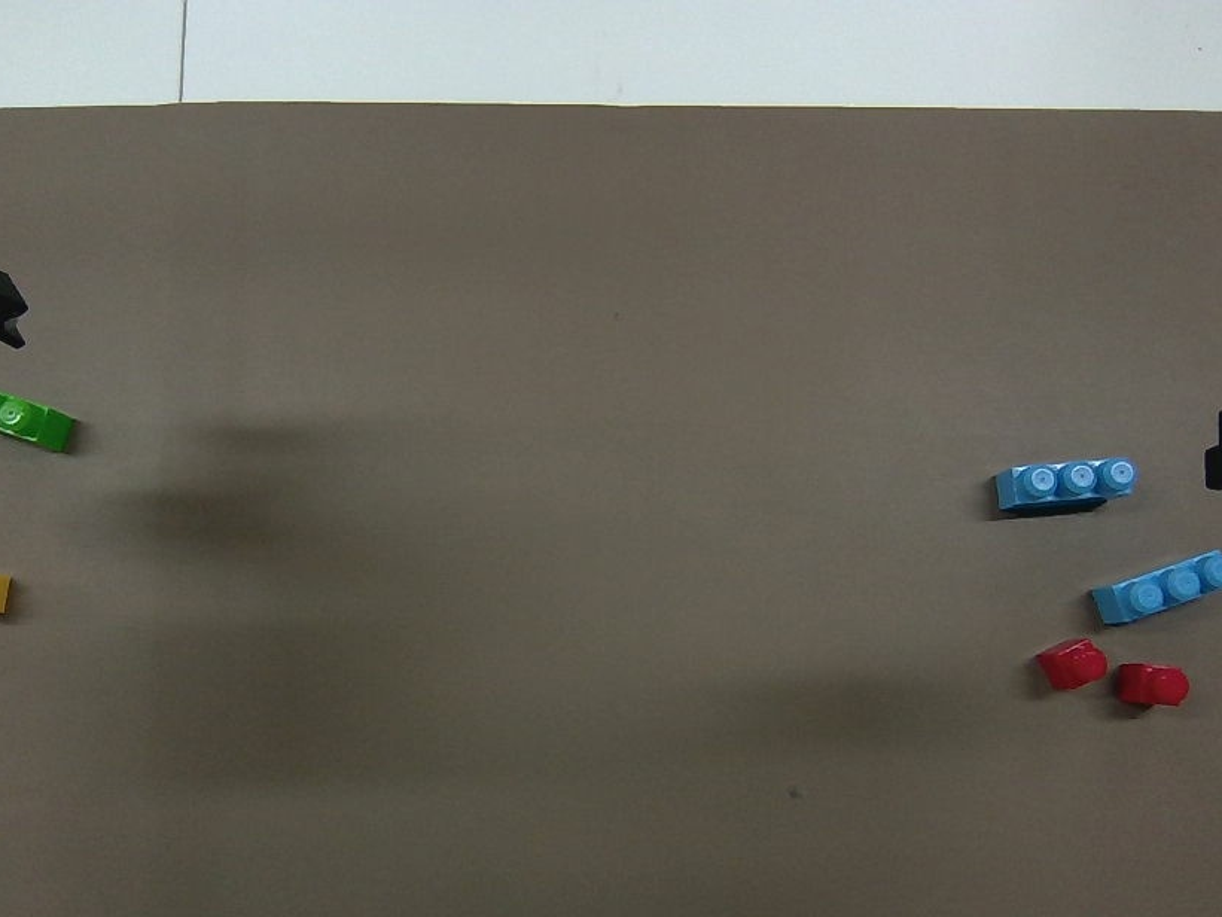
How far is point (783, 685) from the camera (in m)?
0.84
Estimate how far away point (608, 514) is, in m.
0.86
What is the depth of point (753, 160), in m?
0.90
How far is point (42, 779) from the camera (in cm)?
83.7
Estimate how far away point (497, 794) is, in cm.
83.6
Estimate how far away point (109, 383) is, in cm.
87.5
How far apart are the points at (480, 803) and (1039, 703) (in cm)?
46.8
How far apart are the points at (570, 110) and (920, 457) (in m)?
0.43
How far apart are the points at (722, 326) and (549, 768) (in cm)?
40.2
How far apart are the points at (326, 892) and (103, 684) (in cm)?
25.2
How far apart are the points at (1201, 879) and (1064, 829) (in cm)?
11.2
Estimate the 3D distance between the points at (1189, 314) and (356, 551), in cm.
74.3
